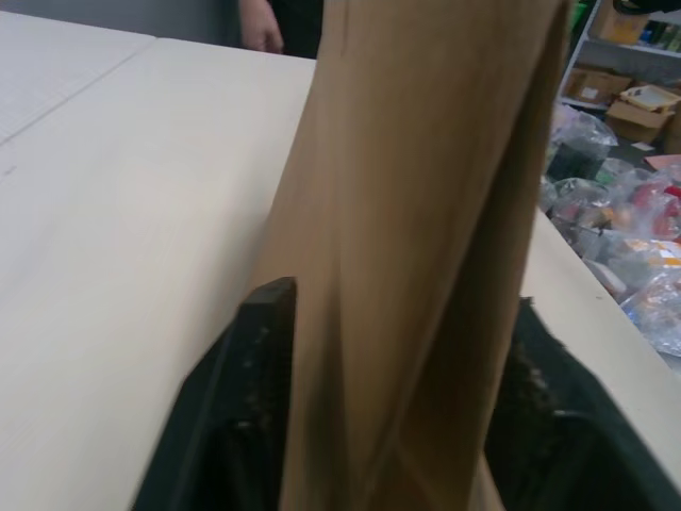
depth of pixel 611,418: 0.062 metres
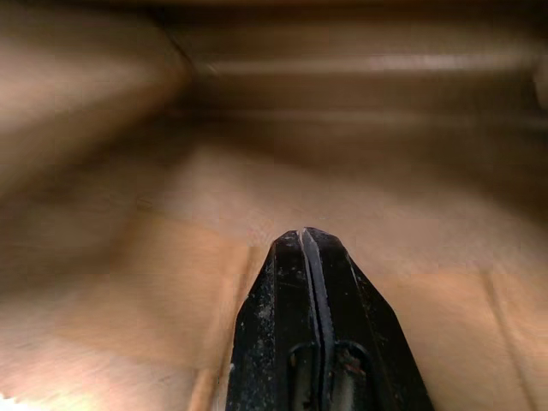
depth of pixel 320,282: 0.070 metres
